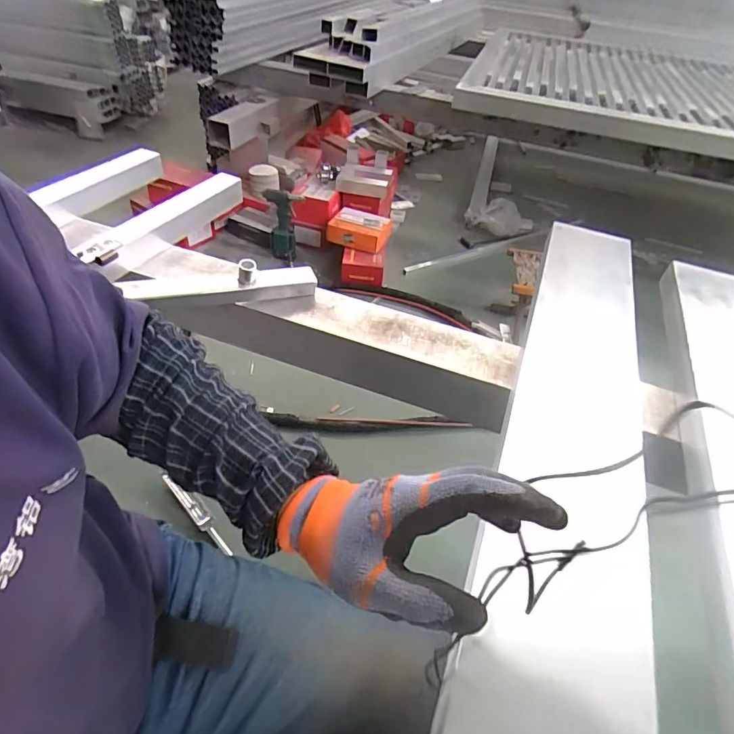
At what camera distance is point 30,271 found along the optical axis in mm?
213

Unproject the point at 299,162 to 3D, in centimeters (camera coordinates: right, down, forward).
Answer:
(-30.5, -92.3, 202.9)

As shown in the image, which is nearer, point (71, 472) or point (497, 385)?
point (71, 472)

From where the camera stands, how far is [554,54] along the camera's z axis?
229.8 centimetres

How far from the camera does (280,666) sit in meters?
0.42

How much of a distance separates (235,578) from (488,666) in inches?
9.75

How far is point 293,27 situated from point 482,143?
1.16m

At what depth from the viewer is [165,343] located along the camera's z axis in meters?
0.38

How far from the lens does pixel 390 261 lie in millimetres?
1758

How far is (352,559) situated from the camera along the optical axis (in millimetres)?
285

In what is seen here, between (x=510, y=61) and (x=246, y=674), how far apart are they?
2.54 m

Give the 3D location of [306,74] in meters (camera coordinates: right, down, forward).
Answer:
(-0.233, -1.136, 1.734)

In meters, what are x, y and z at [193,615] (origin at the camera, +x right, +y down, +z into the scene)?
(-0.156, 0.224, 0.421)

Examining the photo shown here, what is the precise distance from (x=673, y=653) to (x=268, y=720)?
709 millimetres

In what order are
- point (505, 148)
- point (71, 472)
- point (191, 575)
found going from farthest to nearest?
point (505, 148) > point (191, 575) > point (71, 472)

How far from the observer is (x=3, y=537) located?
208 millimetres

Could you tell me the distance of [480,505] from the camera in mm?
277

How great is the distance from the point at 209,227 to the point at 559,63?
6.531ft

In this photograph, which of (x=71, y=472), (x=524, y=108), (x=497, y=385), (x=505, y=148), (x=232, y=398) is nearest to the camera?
(x=71, y=472)

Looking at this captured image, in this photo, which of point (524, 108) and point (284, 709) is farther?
point (524, 108)

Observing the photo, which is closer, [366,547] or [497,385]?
[366,547]

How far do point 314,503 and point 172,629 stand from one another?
0.22m

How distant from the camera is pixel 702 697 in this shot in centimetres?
73.3
